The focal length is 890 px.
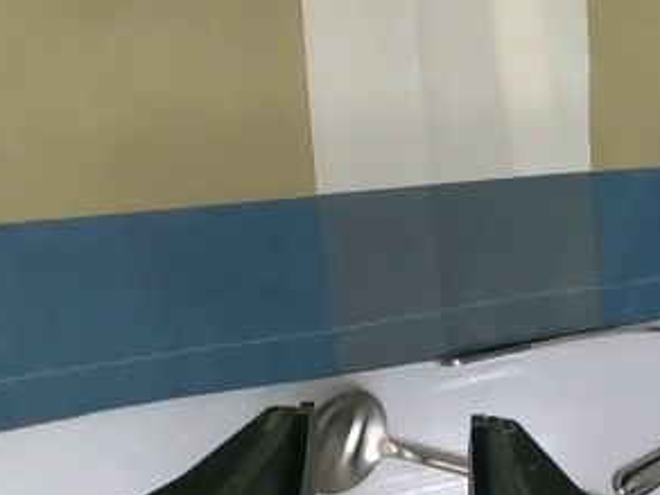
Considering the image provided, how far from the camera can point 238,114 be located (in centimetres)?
37.6

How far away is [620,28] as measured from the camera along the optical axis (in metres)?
0.422

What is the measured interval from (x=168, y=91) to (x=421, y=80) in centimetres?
10.8

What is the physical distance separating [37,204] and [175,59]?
7.8 centimetres

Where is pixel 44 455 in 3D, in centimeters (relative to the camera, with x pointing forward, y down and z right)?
(36.5, 8.5, -11.5)

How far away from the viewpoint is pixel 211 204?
0.375 m

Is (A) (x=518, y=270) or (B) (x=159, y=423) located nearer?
(B) (x=159, y=423)

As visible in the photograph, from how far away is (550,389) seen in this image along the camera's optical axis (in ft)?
1.404

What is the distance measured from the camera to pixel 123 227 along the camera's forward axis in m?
0.366

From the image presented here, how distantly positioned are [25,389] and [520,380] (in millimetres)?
222

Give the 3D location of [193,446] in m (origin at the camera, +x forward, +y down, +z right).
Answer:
(0.382, 0.085, -0.058)

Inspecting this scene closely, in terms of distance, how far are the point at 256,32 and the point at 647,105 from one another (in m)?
0.194

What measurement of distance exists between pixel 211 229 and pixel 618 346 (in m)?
0.212

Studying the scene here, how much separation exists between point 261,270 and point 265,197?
0.100 feet

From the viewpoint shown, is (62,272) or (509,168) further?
(509,168)

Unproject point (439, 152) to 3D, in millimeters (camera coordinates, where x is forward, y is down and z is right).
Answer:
(401, -42, 50)

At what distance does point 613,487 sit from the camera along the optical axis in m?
0.443

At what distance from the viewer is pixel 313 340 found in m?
0.391

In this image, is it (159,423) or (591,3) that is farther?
(591,3)

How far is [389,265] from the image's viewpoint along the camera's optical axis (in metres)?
0.398

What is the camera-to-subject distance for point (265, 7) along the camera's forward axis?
37.6 cm
